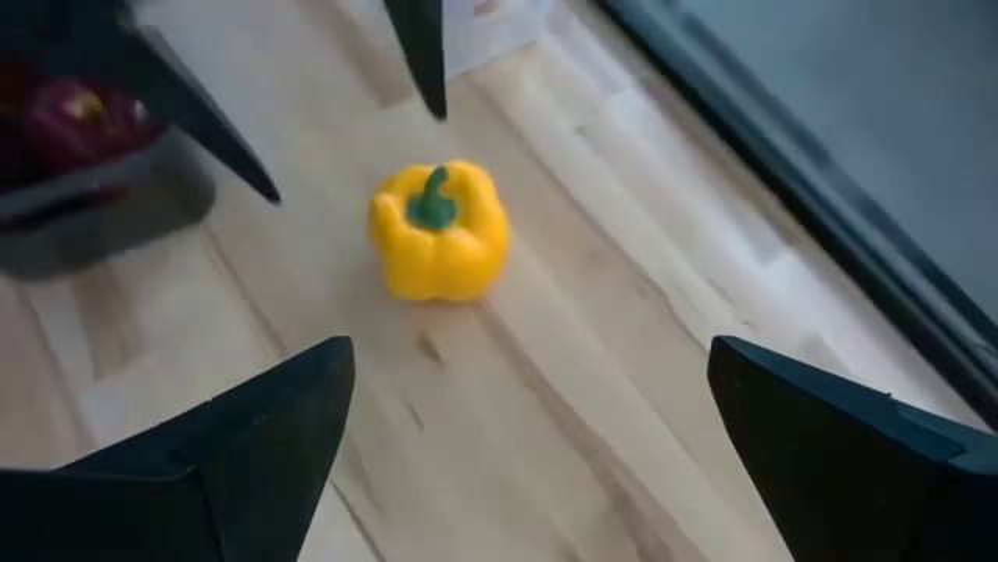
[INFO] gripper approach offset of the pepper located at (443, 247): 5.8 in.
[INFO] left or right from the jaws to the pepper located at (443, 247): Left.
